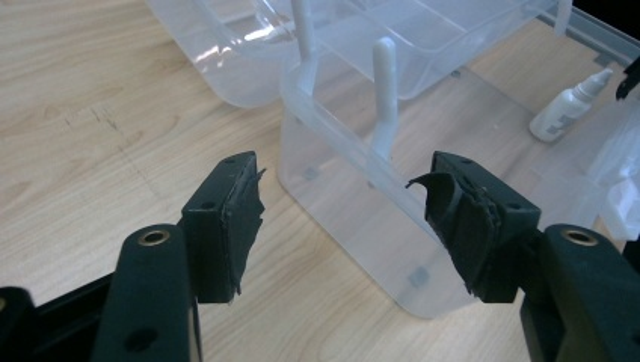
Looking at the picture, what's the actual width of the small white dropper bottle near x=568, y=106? approximately 29 millimeters
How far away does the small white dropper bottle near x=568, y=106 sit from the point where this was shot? approximately 323 millimeters
